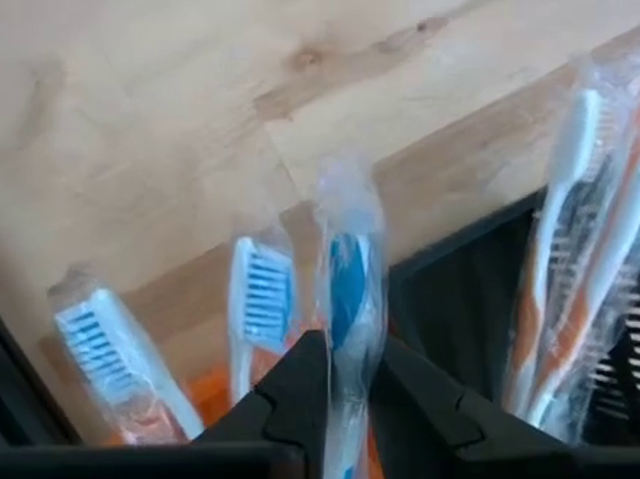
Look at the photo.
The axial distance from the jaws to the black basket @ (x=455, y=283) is 4 inches.
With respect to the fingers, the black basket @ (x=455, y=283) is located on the right.
